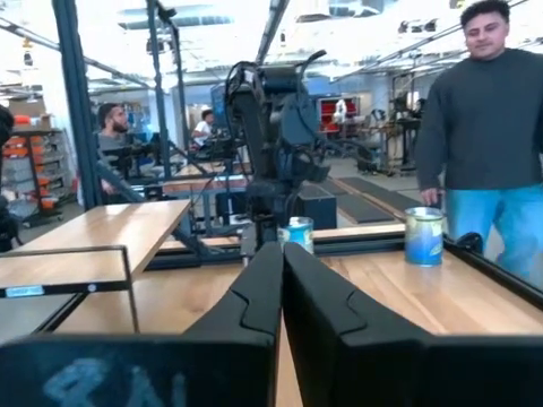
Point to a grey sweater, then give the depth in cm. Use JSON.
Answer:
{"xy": [499, 124], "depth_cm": 142.2}

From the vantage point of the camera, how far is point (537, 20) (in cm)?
462.5

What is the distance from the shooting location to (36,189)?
4.568m

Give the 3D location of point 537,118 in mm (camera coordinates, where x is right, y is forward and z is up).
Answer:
(987, 1412, 317)

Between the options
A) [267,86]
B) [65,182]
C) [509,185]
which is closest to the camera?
[267,86]

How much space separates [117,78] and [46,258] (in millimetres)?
4811

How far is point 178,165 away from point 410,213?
1942mm

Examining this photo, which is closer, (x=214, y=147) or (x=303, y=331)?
(x=303, y=331)

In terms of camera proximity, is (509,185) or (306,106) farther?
(509,185)

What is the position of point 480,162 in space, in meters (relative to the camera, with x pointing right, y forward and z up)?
(0.813, 1.476, 0.162)

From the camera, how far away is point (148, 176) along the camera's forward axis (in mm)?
2282

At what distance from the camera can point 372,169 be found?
18.639 feet

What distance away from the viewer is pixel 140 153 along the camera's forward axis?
2335 mm

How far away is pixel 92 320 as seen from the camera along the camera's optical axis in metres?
0.571

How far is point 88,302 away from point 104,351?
2.294 feet

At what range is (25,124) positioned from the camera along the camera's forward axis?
4682mm

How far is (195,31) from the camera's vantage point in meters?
4.464

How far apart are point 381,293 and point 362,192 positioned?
472.7 centimetres
